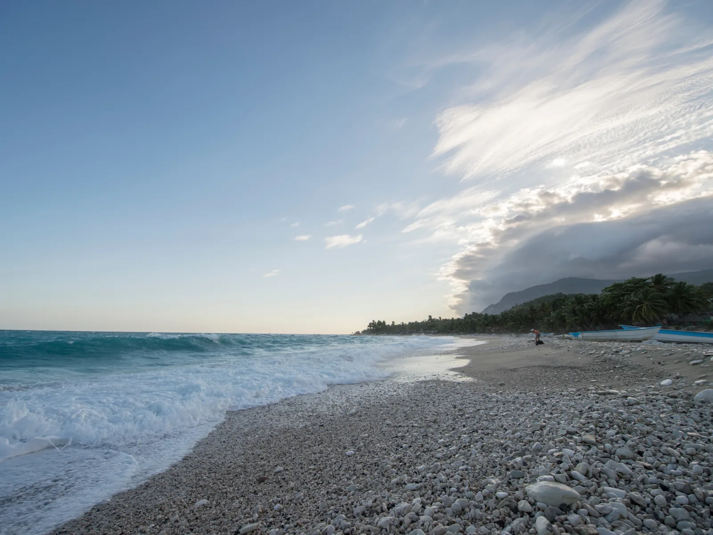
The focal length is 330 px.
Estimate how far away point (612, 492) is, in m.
3.105
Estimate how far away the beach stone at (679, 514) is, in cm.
276.0
